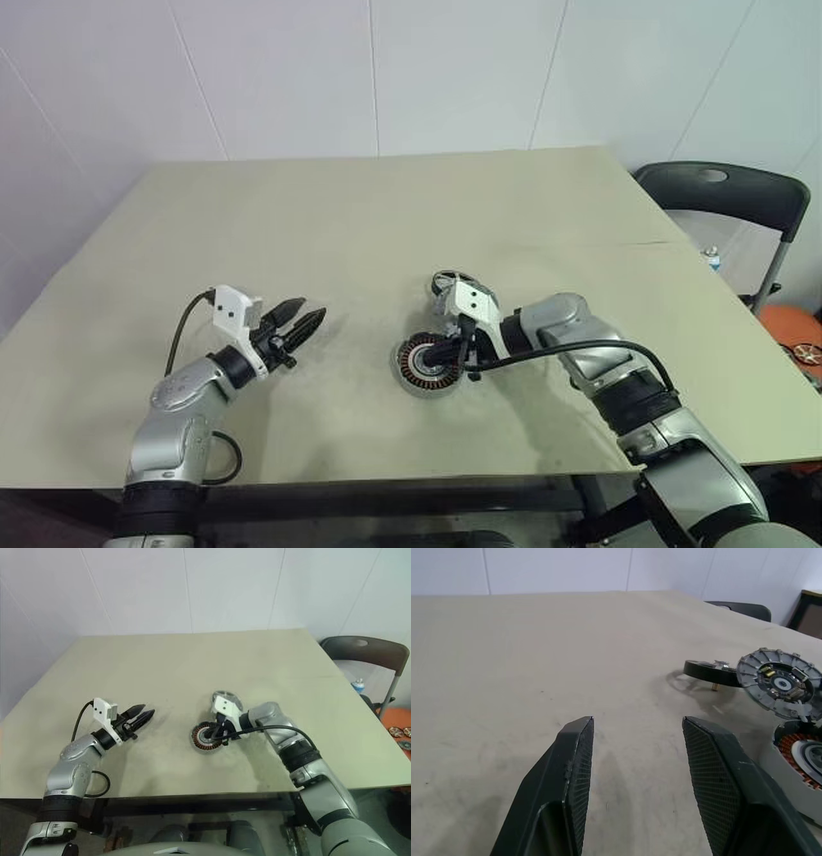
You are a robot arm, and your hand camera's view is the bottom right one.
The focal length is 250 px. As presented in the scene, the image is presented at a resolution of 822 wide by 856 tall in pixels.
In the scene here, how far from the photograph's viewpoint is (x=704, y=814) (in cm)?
8.2

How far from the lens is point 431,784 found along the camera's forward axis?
0.154 m

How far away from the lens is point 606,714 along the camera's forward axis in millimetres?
232

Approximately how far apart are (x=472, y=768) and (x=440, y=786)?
0.020 meters

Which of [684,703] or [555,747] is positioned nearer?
[555,747]

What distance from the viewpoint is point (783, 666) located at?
0.238 m

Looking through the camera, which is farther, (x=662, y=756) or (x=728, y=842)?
(x=662, y=756)

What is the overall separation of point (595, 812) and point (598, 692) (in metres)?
0.134

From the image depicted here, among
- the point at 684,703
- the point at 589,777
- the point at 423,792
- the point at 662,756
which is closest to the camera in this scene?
the point at 589,777

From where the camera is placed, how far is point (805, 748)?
184 mm

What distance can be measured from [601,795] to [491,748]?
0.089 meters

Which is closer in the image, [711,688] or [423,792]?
[423,792]

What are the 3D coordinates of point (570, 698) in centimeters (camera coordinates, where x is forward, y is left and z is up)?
(24.5, 4.3, 0.4)

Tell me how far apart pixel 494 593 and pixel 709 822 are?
0.602 metres

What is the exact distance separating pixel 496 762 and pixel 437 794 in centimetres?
3.7

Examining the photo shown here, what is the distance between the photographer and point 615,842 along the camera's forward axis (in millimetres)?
138

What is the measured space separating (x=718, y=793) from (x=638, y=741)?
0.137m

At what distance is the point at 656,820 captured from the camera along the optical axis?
0.151 meters

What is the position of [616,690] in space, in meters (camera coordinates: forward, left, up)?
(0.267, -0.001, 0.013)

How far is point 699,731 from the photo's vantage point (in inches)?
3.37

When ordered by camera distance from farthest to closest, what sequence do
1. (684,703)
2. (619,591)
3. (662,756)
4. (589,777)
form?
1. (619,591)
2. (684,703)
3. (662,756)
4. (589,777)

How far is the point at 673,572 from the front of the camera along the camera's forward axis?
2.650ft

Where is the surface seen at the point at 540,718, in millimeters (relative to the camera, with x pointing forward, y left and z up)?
(217, 64, -13)
